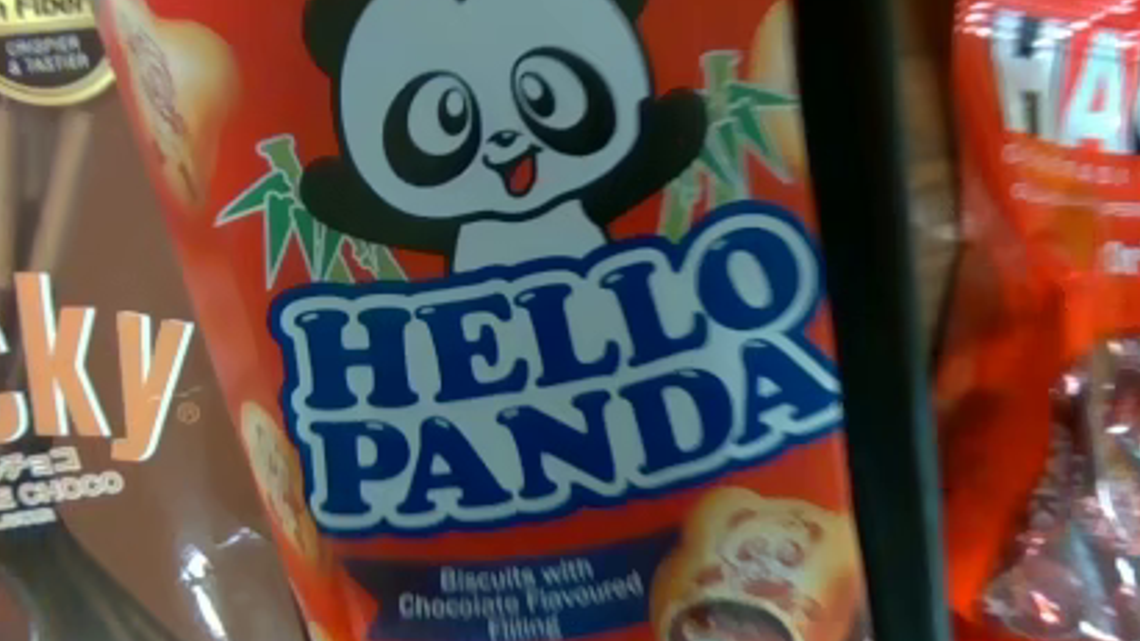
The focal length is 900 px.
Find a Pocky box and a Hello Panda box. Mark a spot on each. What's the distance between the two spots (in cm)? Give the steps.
Pocky box: at (34, 564), depth ≈ 14.8 cm
Hello Panda box: at (464, 104), depth ≈ 8.5 cm
Gap across the image ≈ 10.2 cm
Depth gap = 14.8 - 8.5 = 6.3 cm
Straight-line distance = √(gap across the image² + depth gap²) = √(10.2² + 6.3²) = 12.0 cm
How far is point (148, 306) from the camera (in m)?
0.14
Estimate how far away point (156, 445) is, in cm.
14.6
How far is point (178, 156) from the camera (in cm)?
8.8
